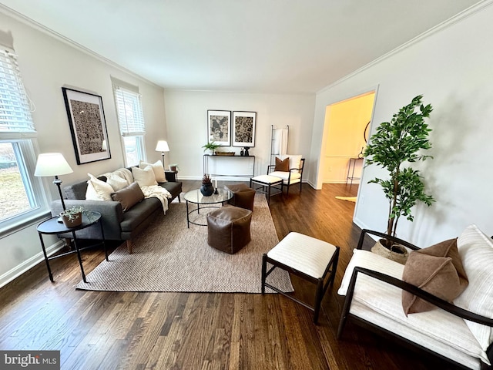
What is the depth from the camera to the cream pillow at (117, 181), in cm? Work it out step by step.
Edges: (109, 173), (123, 188)
Actual size parallel to the image plane ≈ 28.4 cm
Apparent size = √((123 − 109)² + (188 − 173)²) = 21 px
Focal length ≈ 200 px
Depth = focal length × actual size / apparent size = 200 × 28.4 / 21 = 270.5 cm
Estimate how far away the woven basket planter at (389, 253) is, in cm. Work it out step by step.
Edges: (374, 244), (408, 257)
Actual size parallel to the image plane ≈ 34.7 cm
Apparent size = √((408 − 374)² + (257 − 244)²) = 36 px
Depth = focal length × actual size / apparent size = 200 × 34.7 / 36 = 192.8 cm
